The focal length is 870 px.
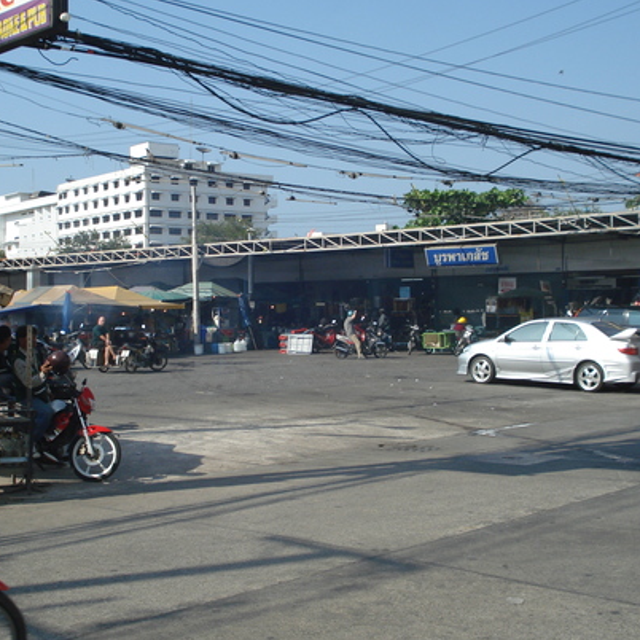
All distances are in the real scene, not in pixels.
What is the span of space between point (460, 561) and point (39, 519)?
384cm

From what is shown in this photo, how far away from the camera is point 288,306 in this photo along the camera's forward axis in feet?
148

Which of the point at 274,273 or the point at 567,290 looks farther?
the point at 274,273

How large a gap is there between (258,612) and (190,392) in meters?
15.0

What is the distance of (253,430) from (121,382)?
10.5m

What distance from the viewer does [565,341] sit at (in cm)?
1885

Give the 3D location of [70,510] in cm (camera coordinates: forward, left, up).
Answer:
(820, 235, -179)

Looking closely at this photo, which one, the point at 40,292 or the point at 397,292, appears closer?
the point at 40,292

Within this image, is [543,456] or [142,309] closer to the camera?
[543,456]

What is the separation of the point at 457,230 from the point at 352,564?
95.9 ft

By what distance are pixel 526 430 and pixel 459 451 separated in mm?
2226

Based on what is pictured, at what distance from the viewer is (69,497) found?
8.90 m

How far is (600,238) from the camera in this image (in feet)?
112

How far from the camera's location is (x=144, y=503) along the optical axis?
333 inches

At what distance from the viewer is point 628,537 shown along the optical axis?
6.87 metres

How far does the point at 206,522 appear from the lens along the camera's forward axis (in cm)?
752

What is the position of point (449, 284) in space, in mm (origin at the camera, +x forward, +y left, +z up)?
(39445, -5799, 1612)

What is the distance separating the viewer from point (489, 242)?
35.3 m

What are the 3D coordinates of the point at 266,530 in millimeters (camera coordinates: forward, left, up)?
(7181, 438, -1721)

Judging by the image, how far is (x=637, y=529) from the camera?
714 centimetres

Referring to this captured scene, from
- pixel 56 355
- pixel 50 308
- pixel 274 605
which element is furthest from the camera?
pixel 50 308

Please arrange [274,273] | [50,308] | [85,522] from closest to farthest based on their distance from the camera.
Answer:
[85,522], [50,308], [274,273]

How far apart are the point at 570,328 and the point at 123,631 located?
15.6 metres
